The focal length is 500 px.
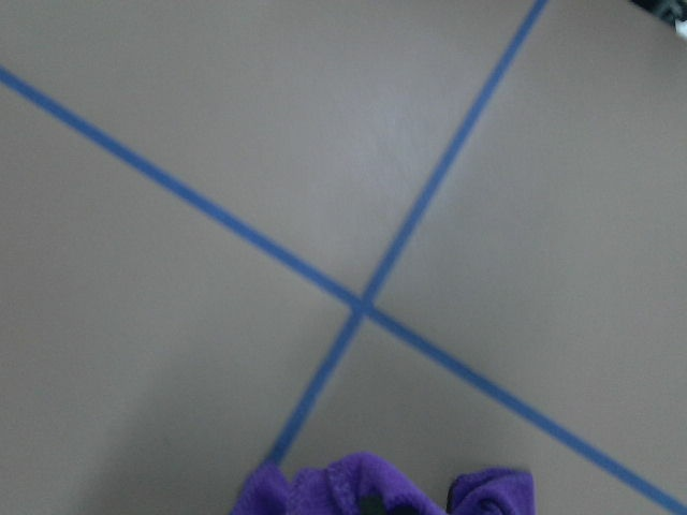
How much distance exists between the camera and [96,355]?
0.30 metres

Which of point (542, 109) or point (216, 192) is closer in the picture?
point (216, 192)

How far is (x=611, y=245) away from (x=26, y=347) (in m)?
0.41

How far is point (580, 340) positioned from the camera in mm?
359

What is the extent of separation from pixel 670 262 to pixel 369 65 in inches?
11.34

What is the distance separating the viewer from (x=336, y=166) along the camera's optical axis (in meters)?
0.37

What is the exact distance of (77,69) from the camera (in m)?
0.36

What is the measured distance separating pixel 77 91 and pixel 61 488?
26.1 centimetres

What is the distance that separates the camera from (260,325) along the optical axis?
0.32 meters

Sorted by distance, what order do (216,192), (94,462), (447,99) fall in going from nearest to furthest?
(94,462)
(216,192)
(447,99)

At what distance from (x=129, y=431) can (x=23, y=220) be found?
5.96 inches

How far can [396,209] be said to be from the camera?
36.5 cm

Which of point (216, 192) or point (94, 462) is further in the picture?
point (216, 192)

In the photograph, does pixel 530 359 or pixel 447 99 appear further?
pixel 447 99

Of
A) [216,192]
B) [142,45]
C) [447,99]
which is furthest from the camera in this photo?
[447,99]

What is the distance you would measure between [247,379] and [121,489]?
93 mm

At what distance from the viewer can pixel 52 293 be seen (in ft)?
1.01

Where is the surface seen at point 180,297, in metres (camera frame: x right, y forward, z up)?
(-0.106, 0.320, -0.027)

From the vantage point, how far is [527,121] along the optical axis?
0.41m

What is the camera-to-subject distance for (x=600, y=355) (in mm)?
358

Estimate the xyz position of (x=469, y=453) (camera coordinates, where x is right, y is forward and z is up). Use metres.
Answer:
(0.082, 0.325, -0.129)

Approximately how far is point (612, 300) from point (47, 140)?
0.42 m

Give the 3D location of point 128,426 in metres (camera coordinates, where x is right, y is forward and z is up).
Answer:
(-0.129, 0.295, -0.102)
